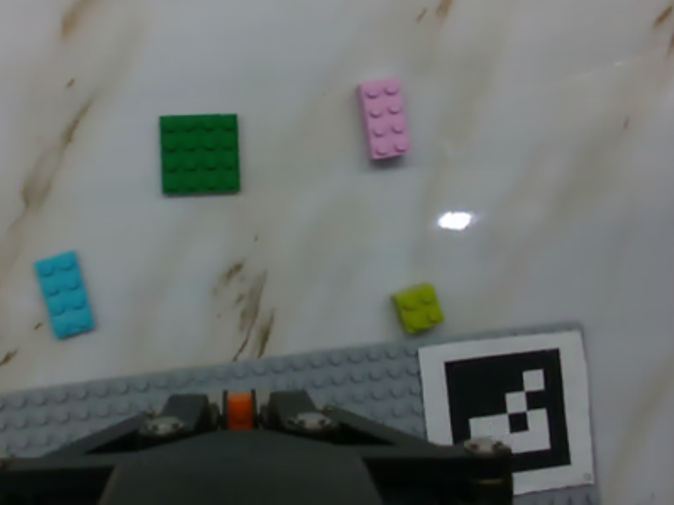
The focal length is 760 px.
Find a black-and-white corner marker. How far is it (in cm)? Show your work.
Location: (505, 385)
Endpoints: (425, 424), (587, 408)
Apparent size = √((587 - 425)² + (424 - 408)²) = 163 px
Real size ≈ 7.1 cm
Distance from the camera = focal length × real size / apparent size = 760 × 7.1 / 163 = 33.1 cm
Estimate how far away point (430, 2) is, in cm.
32.7
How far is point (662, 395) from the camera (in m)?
0.33
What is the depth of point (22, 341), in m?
0.31
